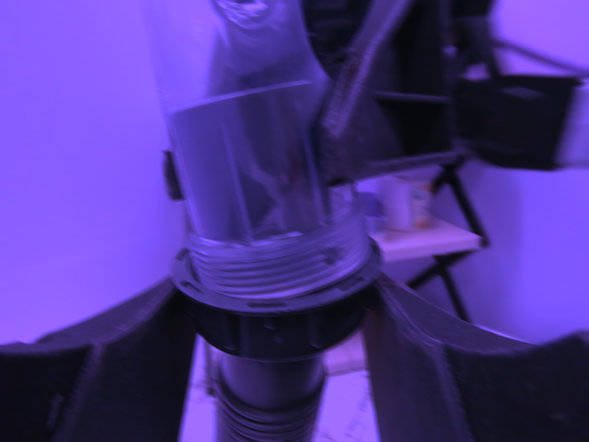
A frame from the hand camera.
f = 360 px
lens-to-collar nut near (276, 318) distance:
9.7 centimeters
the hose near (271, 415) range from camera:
12.7 centimeters
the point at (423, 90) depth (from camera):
13.6 centimeters
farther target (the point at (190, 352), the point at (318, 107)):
the point at (190, 352)
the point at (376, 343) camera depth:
11.0 centimeters
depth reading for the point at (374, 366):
11.4 centimeters
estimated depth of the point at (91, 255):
63.2 centimeters
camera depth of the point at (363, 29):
10.8 centimeters
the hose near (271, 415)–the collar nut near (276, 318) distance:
5.2 centimeters
